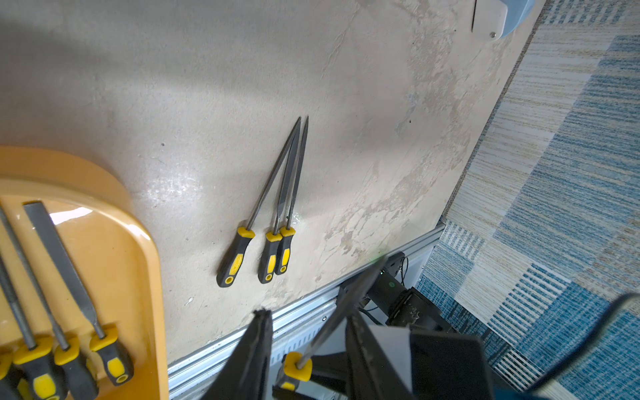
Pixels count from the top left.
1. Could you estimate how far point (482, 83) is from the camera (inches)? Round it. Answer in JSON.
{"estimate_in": 16}
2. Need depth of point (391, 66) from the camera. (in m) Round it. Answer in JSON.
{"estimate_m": 0.25}
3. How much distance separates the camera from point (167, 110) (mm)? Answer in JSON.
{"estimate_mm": 146}
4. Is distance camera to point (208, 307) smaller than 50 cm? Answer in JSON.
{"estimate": true}
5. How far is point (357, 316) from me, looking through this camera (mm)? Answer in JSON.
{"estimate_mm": 91}
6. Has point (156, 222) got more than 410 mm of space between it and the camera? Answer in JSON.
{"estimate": false}
